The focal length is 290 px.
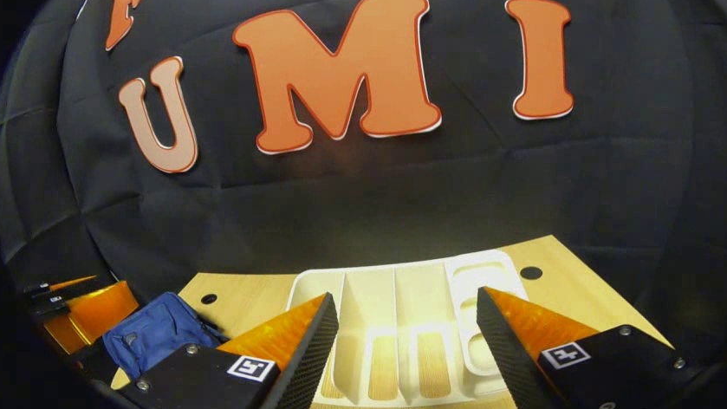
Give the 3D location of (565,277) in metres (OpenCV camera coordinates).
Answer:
(0.431, 0.198, 0.470)

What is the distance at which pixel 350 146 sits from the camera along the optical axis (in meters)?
0.478

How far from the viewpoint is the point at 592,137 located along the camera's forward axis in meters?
0.407

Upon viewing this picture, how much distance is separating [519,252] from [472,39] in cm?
55.0

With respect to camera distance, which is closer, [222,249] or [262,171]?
[262,171]

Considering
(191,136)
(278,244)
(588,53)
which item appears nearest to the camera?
(588,53)

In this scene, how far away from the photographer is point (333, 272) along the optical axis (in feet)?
1.384

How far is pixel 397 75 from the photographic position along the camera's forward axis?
1.275 feet

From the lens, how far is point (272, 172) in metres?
0.529

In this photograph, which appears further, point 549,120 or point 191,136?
point 191,136

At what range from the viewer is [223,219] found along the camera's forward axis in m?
0.603

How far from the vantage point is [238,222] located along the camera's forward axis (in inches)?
23.86

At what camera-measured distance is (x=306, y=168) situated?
0.517 metres

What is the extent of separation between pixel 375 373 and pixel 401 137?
1.503 feet

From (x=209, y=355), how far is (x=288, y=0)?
0.510m

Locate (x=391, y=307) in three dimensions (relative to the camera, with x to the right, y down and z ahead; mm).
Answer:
(42, 196, 433)

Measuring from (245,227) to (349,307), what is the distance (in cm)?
33.3
